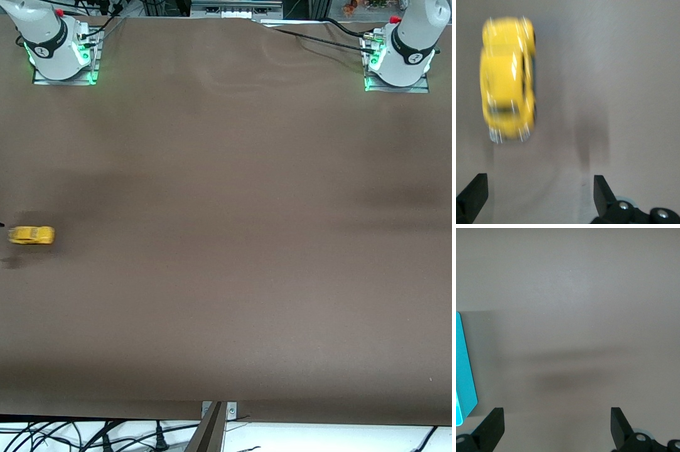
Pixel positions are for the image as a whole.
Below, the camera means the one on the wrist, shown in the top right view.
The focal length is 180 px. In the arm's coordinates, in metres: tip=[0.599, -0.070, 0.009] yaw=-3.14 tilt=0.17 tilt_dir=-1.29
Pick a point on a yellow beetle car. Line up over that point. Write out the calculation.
Yellow beetle car: at (507, 77)
Spot straight below the gripper: (543, 175)
Error right in the picture ~ -0.021 m
Error up in the picture ~ 0.084 m
Picture right, in the arm's axes = (cos(yaw), sin(yaw)) = (cos(-3.14), sin(-3.14)) = (-1.000, -0.002)
Picture up, in the arm's axes = (-sin(yaw), cos(yaw)) = (0.002, -1.000)
Move = error right * picture right + error up * picture up = -0.021 * (-1.000, -0.002) + 0.084 * (0.002, -1.000) = (0.021, -0.084) m
Target = tip + move = (0.599, -0.070) + (0.021, -0.084) = (0.620, -0.154) m
Length of the move = sqrt(0.021**2 + (-0.084)**2) = 0.087 m
Lined up before the move (within 0.02 m)? 0.087 >= 0.02, so no
